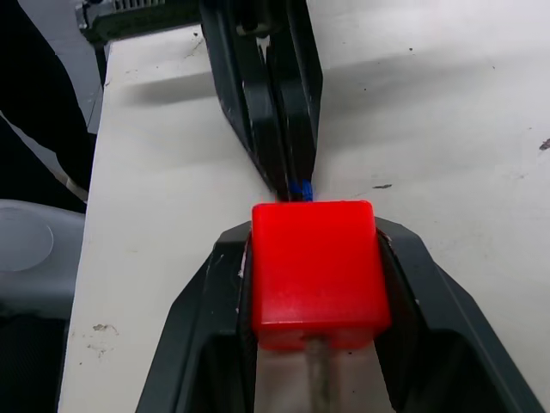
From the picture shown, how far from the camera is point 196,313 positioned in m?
0.061

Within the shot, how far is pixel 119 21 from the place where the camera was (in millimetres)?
118

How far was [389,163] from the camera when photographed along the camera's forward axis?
114mm

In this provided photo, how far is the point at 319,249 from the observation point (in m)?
0.075

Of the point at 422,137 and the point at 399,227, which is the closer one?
the point at 399,227

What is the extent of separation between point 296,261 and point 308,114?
4.6cm

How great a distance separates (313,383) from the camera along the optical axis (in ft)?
0.268

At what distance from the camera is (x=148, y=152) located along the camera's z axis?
12.9 centimetres

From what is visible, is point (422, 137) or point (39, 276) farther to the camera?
point (39, 276)

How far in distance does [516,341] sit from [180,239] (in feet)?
0.318

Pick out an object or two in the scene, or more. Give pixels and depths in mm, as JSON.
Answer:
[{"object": "red block", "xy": [313, 271], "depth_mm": 73}]

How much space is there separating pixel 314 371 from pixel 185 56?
14.5 centimetres

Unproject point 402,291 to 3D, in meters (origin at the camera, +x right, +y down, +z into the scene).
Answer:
(0.024, 0.016, 0.063)

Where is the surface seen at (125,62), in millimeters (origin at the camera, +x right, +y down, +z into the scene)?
(-71, -68, 162)

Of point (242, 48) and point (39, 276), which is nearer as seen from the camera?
point (242, 48)

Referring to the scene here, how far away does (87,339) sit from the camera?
0.094 meters

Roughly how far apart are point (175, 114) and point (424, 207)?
10.1 cm

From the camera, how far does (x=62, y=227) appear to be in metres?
0.274
